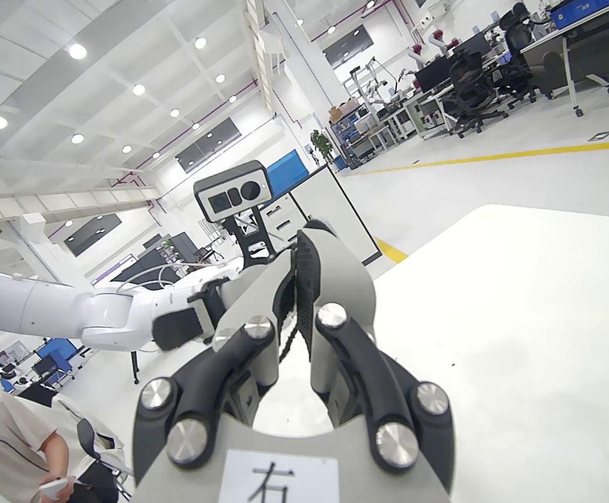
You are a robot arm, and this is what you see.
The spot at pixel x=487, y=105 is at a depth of 14.4 feet.
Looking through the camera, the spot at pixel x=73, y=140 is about 16.4 feet away.
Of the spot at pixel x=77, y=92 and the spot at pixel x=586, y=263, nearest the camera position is the spot at pixel x=586, y=263.
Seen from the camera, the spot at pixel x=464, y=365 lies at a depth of 1.1 feet.
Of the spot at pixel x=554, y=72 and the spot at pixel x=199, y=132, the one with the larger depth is the spot at pixel x=199, y=132.
